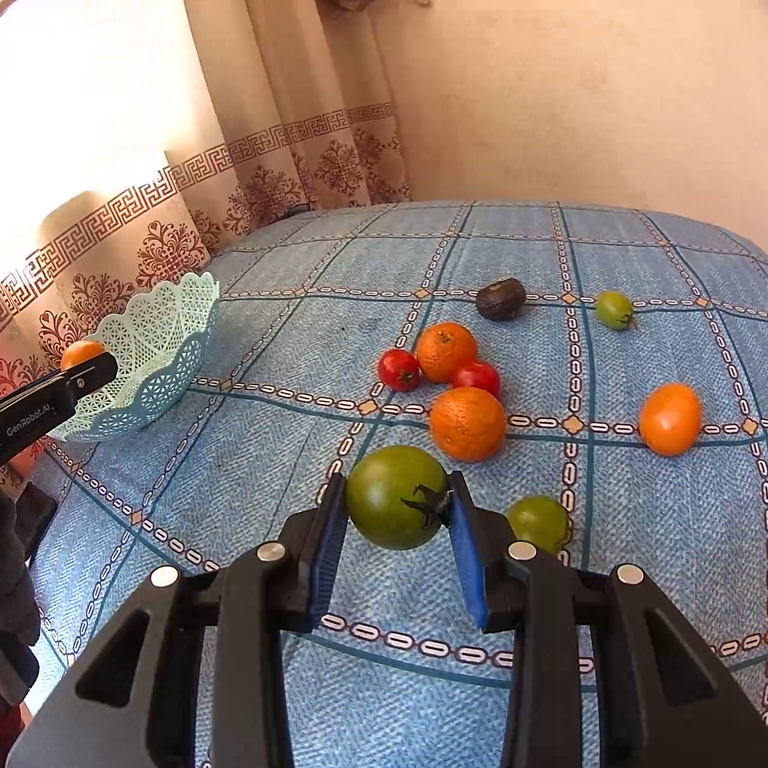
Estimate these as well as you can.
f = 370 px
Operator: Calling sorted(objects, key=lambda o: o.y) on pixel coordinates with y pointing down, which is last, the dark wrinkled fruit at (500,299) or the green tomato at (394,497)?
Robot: the green tomato
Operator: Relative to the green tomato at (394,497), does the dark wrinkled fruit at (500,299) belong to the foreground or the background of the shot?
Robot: the background
